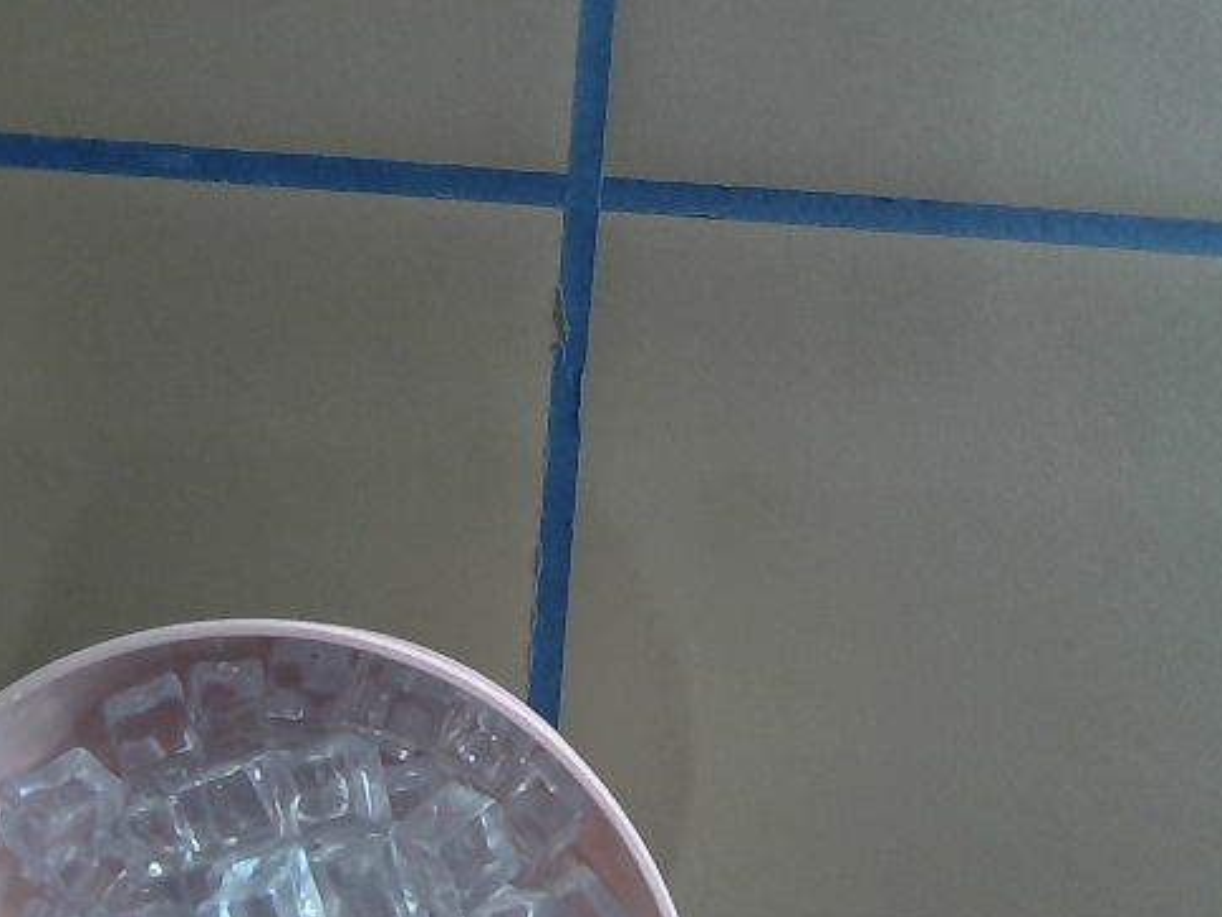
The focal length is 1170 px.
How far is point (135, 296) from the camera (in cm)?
35.2
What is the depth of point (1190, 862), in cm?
35.9
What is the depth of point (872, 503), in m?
0.353
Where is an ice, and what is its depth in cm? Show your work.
Location: (147, 716)
Edges: (138, 686), (162, 766)
Span in pixels = √((162 − 138)² + (766 − 686)²) = 84 px
Physical span ≈ 2.2 cm
Depth = focal length × physical span / span in pixels = 1170 × 2.2 / 84 = 30.6 cm
